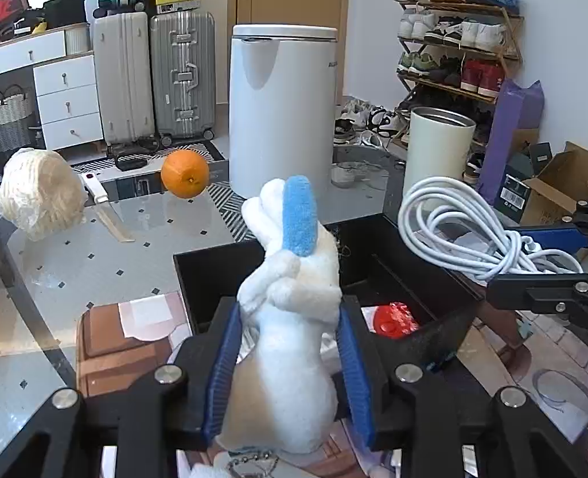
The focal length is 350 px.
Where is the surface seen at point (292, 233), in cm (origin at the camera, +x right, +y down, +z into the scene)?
(0.0, -0.2, 12.9)

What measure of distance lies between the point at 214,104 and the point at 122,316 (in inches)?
71.00

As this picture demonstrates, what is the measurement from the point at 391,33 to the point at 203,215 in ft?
7.14

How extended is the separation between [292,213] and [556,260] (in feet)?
0.51

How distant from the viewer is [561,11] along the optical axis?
965mm

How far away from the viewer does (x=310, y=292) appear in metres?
0.11

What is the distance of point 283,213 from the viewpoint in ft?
0.44

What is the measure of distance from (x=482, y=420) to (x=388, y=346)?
0.04m

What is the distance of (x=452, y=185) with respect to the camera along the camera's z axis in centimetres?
15.8

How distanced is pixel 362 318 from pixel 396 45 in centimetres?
235.9

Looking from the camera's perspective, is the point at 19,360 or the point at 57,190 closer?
the point at 19,360

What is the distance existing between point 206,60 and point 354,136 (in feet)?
3.00

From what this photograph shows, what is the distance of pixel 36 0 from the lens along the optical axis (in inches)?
50.20

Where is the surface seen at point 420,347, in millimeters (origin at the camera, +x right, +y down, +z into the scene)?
(75, 66, 196)

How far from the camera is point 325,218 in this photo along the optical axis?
16.73 inches

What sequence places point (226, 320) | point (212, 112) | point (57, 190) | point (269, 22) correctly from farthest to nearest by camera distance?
point (269, 22)
point (212, 112)
point (57, 190)
point (226, 320)

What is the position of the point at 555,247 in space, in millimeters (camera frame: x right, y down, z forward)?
(153, 7, 165)

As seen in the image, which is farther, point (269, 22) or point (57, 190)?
point (269, 22)

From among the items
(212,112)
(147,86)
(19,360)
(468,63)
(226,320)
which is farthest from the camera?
(212,112)

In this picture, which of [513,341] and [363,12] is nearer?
[513,341]

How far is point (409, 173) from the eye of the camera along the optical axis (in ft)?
1.40

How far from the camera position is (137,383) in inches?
2.96

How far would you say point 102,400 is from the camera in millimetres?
72
